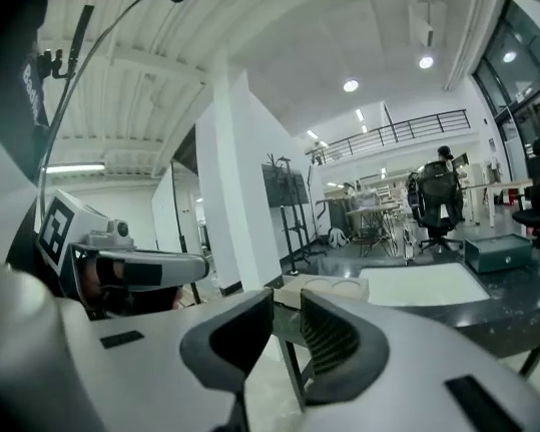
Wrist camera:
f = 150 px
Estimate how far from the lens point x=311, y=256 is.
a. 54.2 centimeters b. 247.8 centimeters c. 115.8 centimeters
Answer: b
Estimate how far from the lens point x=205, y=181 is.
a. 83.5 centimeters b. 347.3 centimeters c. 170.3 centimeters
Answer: c
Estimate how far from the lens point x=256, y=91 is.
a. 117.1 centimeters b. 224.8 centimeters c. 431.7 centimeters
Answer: c
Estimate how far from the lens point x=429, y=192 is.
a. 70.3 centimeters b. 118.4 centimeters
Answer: b
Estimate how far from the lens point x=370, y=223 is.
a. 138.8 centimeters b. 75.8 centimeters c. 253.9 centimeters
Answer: c
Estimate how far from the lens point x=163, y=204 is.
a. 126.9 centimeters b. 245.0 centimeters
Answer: a
